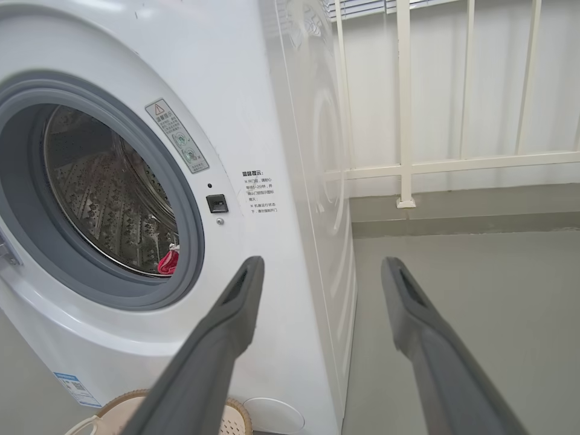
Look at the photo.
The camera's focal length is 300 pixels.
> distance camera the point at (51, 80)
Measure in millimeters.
The depth is 353 millimeters.
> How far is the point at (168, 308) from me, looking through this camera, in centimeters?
It's 47.0 centimeters away.
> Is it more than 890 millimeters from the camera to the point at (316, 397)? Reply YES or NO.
NO.
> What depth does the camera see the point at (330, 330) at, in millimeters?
433 millimeters.
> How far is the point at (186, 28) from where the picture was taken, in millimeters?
Estimated at 276 millimeters.
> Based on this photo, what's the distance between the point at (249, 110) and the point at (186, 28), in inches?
About 3.3 inches apart.
